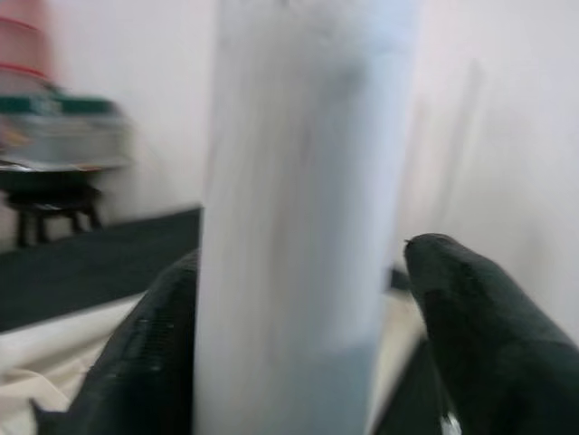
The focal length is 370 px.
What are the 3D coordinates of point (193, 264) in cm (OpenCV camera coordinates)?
(-2.1, 1.0, 7.8)

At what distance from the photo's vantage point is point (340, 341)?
0.063 meters

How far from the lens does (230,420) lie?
0.061 meters

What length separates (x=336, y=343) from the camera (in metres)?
0.063

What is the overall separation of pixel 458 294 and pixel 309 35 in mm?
55

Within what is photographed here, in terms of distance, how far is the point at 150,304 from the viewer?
0.066m

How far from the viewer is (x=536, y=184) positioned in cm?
77.6

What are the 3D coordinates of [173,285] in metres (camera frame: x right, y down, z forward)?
(-0.023, 0.013, 0.070)

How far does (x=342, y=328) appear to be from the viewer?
64 mm

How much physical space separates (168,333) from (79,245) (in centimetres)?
86.7

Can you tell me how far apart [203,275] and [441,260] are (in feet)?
0.162

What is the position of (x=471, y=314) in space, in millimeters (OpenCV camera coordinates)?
(32, 17, 68)

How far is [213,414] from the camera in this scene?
61 millimetres

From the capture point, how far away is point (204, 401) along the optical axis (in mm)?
62

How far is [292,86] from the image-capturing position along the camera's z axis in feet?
0.216
